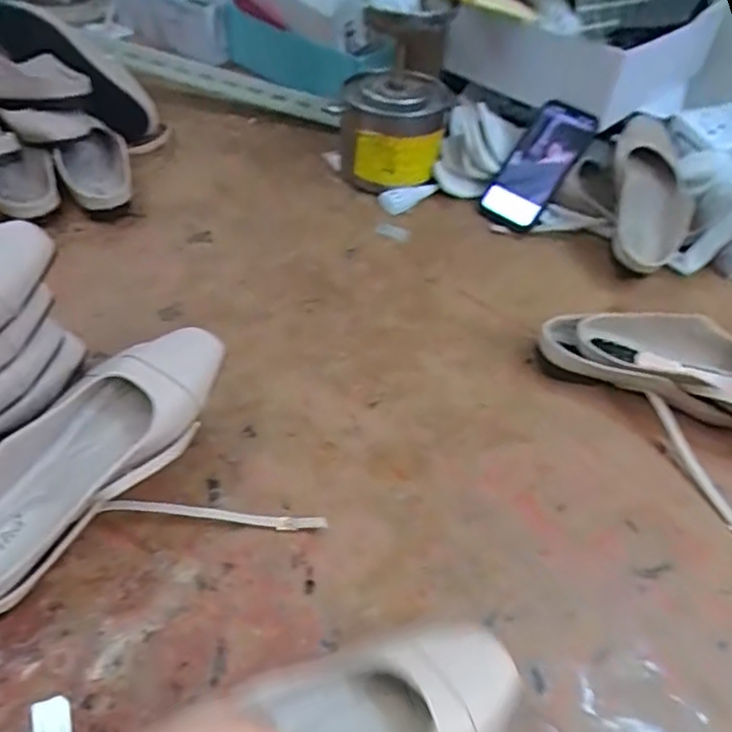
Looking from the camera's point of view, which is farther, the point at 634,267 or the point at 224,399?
the point at 634,267

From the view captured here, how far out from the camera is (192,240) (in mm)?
730

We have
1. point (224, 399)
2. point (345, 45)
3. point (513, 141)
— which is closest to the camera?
point (224, 399)

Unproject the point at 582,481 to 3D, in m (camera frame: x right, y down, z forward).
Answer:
(0.184, 0.098, 0.525)

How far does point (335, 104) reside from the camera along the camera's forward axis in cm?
77.8

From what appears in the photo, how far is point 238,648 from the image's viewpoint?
0.420 meters

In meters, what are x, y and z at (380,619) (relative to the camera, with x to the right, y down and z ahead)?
(0.010, 0.180, 0.438)

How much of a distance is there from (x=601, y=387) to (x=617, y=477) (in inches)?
3.95

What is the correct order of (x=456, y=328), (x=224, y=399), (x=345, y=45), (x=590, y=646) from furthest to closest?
1. (x=345, y=45)
2. (x=456, y=328)
3. (x=224, y=399)
4. (x=590, y=646)

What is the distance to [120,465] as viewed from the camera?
42.5 centimetres

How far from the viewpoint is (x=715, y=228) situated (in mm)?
736

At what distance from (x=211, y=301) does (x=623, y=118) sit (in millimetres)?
561

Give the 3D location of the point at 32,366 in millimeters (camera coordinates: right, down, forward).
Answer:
(-283, 0, 523)

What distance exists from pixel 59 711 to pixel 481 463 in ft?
1.152

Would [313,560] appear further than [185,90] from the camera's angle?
No

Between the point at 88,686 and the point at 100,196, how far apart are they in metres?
0.554

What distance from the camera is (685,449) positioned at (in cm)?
54.9

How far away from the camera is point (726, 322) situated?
2.287ft

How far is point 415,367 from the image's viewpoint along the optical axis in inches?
23.72

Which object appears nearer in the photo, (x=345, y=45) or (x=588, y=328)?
(x=588, y=328)

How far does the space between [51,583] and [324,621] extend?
0.200m

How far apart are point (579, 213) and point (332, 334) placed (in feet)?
1.220

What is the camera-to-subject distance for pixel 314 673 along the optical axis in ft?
1.226
